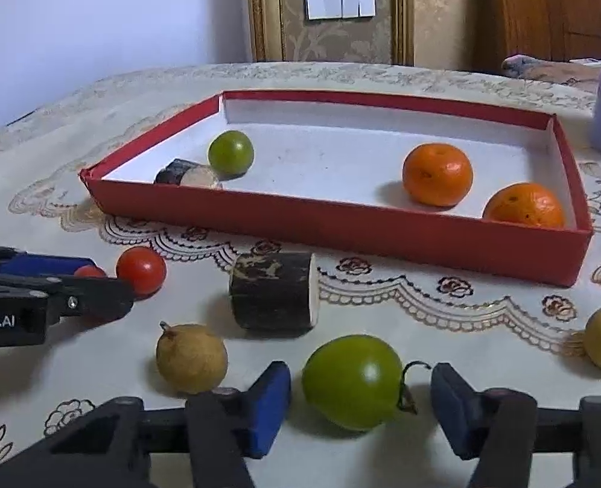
Work out how far pixel (250, 421) is from the camera's viewpoint. [inches]
~3.7 inches.
For this image, determine the depth of pixel (19, 291). [inches]
~5.9 inches.
Is pixel (449, 388) nearer to the camera than pixel (524, 334), or the other way round?
Pixel (449, 388).
Between pixel (449, 388) and pixel (524, 334), what's the distance, in inches?
~3.8 inches.
From the viewpoint of this shot, is pixel (58, 181) under 30 inches away? Return a boolean.
True
Please compute the straight-line distance between pixel (19, 291) and pixel (58, 181). [inches]
~11.3 inches.
Could you tell me how far apart pixel (351, 455) and pixel (38, 100) really are, in inches?
~43.6 inches.
